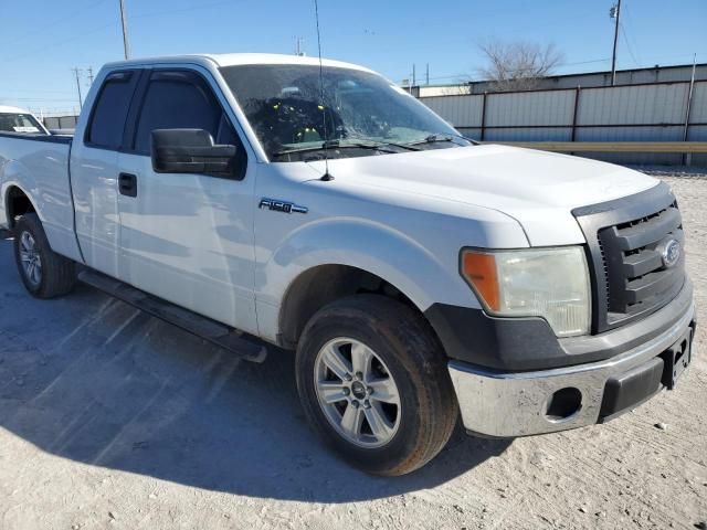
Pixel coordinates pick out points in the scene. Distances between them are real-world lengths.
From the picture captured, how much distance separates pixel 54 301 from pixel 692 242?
7045mm

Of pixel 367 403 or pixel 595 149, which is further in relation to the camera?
pixel 595 149

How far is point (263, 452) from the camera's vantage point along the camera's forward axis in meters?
3.13

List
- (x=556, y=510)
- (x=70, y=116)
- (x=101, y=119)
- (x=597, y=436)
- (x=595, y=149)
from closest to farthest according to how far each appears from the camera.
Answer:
(x=556, y=510), (x=597, y=436), (x=101, y=119), (x=595, y=149), (x=70, y=116)

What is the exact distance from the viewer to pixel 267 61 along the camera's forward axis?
3.76 metres

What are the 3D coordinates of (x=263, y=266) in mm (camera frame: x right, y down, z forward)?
(-464, 9, 3119)

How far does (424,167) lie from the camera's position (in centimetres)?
301

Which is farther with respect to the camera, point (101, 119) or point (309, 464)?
point (101, 119)

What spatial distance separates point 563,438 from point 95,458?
2.42 metres

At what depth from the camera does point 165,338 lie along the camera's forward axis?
464 cm

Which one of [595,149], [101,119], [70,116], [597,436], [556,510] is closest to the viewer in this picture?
[556,510]

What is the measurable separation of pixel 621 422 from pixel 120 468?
2645mm

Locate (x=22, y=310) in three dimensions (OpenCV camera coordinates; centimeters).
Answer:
(-290, 40, 530)

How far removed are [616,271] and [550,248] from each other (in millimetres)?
333

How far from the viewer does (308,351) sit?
2998 millimetres

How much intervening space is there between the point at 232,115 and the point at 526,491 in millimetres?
2415

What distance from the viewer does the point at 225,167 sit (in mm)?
3158

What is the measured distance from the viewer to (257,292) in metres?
3.21

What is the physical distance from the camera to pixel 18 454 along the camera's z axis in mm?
3104

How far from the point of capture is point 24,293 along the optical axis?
585cm

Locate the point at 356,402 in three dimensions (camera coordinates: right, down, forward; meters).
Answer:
(0.01, 0.66, 2.89)

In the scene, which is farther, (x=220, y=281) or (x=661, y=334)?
(x=220, y=281)

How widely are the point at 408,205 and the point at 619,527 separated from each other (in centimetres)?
161
